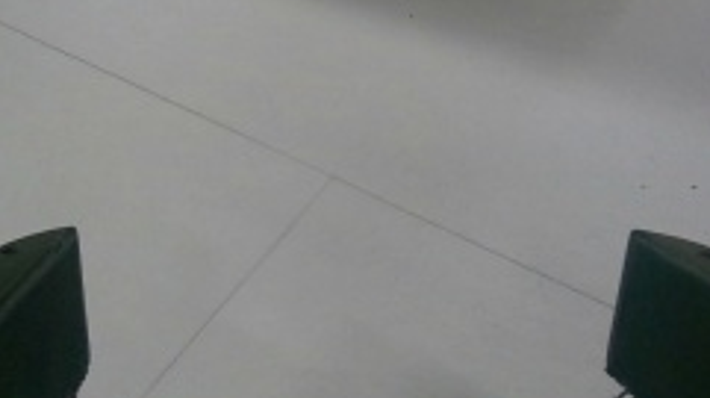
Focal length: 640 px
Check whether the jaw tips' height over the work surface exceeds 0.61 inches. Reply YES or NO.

YES.

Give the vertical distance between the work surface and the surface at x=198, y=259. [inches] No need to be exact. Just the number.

0

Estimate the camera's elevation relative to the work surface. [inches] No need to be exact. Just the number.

5

